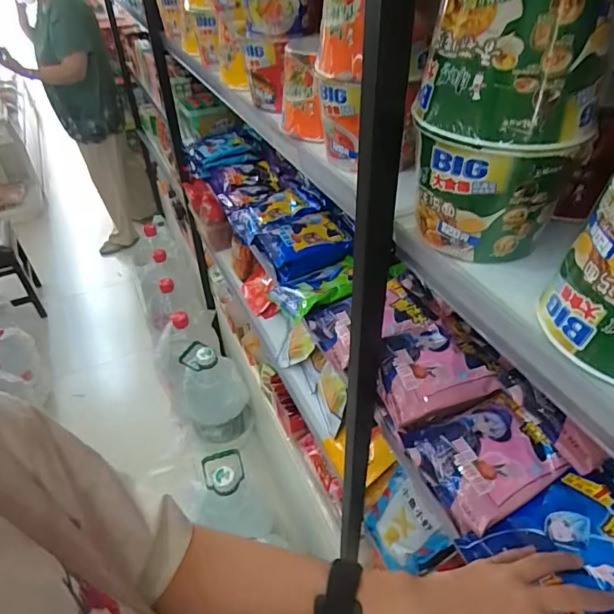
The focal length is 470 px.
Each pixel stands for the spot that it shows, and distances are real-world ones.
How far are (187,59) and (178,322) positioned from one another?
0.891m

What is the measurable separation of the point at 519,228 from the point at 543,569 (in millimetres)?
295

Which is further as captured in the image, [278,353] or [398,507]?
[278,353]

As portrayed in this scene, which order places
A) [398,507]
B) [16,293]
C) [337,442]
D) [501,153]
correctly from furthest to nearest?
[16,293] → [337,442] → [398,507] → [501,153]

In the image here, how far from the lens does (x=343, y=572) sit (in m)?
0.381

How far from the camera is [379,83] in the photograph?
1.284 feet

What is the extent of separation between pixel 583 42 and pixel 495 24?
0.058 meters

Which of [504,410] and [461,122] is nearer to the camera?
[461,122]

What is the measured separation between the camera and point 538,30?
303 millimetres

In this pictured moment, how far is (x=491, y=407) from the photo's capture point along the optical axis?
1.868 ft

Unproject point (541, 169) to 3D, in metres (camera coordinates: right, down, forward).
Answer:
(0.177, -0.104, 0.357)

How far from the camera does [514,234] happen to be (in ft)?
1.322

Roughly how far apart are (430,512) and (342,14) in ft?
2.142

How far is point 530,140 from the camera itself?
0.349 meters

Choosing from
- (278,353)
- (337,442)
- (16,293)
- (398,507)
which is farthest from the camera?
(16,293)

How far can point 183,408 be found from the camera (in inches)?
71.07

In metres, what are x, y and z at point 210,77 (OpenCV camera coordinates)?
(-0.205, -0.486, 1.000)

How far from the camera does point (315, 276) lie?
0.860 m

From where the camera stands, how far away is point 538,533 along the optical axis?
0.462 meters

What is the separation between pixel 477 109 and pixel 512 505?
15.02 inches

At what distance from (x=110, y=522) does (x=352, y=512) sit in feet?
1.873

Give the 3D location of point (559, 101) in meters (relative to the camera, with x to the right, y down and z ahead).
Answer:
(0.176, -0.143, 0.329)

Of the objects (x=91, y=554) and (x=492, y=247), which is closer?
(x=91, y=554)
